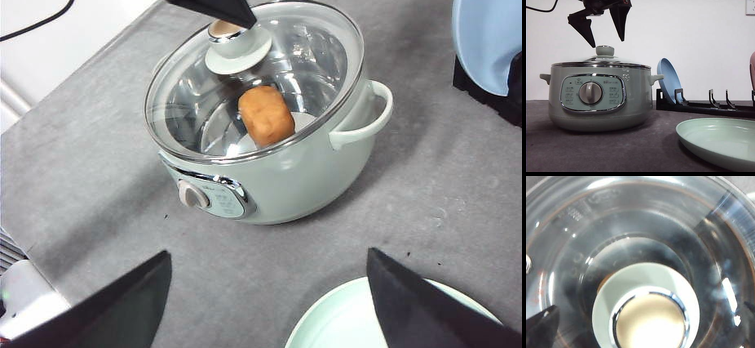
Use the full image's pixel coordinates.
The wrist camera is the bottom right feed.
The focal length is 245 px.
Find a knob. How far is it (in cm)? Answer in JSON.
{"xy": [647, 321], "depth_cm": 13.5}
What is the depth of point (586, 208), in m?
0.210
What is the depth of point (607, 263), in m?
0.289
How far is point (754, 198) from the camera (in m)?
0.217
